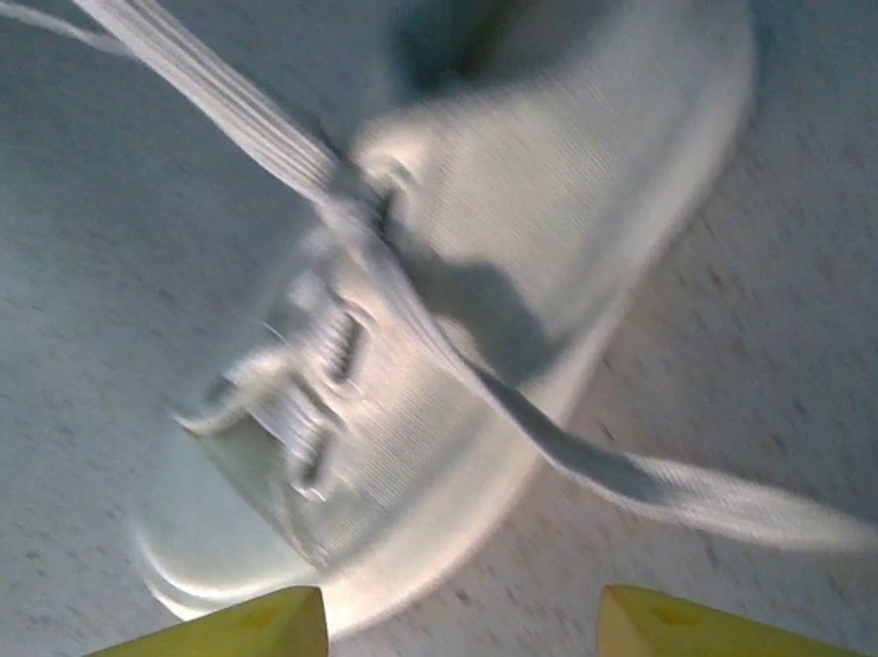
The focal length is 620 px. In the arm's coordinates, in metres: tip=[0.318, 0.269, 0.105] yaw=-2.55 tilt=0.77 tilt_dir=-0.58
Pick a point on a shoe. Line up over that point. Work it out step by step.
Shoe: pixel (370, 427)
Going straight down, the gripper lands at: (575, 578)
Offset right in the image: about -0.040 m
Offset up in the image: about 0.039 m
Image right, in the arm's axes = (cos(yaw), sin(yaw)) = (cos(-2.55), sin(-2.55)) = (-0.830, -0.558)
Image up, in the arm's axes = (-sin(yaw), cos(yaw)) = (0.558, -0.830)
Move = offset right * image right + offset up * image up = -0.040 * (-0.830, -0.558) + 0.039 * (0.558, -0.830) = (0.055, -0.010) m
New position = tip + move = (0.318, 0.269) + (0.055, -0.010) = (0.373, 0.259) m
Distance to move = sqrt(0.055^2 + (-0.010)^2) = 0.056 m
Lined up already (within 0.02 m)? 0.056 >= 0.02, so no
